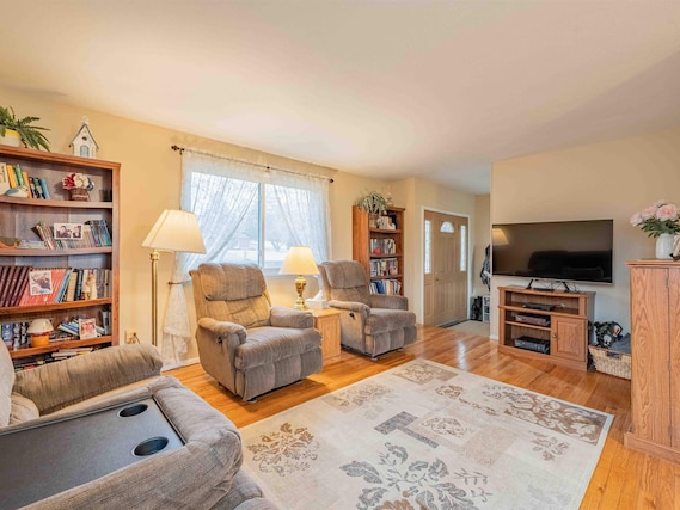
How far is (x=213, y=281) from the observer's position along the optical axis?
108 inches

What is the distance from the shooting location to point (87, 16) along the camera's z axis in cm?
154

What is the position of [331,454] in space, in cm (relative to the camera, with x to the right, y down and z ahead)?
(-5, 113, 178)

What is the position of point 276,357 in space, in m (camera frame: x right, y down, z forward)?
(-0.49, 0.78, 2.39)

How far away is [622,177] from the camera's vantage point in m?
3.35

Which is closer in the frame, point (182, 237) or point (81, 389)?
point (81, 389)

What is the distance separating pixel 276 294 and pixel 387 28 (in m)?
2.82

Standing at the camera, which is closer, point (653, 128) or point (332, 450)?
point (332, 450)

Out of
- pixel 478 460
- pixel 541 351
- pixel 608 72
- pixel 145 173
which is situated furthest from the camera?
pixel 541 351

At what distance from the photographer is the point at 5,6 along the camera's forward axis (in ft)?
4.82

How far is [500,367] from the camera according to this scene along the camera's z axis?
10.5 ft

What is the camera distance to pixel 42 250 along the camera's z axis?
2.11 metres

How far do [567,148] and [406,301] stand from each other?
249cm

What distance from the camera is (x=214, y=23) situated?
1.60 m

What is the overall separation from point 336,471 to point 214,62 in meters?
2.46

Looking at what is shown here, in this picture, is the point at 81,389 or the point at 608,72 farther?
the point at 608,72

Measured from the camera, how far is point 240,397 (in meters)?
2.39

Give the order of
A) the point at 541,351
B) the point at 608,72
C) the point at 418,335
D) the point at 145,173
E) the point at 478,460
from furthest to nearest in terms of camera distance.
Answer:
1. the point at 418,335
2. the point at 541,351
3. the point at 145,173
4. the point at 608,72
5. the point at 478,460

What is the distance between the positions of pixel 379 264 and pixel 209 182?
2554 mm

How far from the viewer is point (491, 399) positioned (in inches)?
98.2

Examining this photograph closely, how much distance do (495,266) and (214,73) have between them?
3664 millimetres

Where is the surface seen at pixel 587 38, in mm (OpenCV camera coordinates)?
(1353, -1187, 1787)

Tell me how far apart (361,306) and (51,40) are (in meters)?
2.98
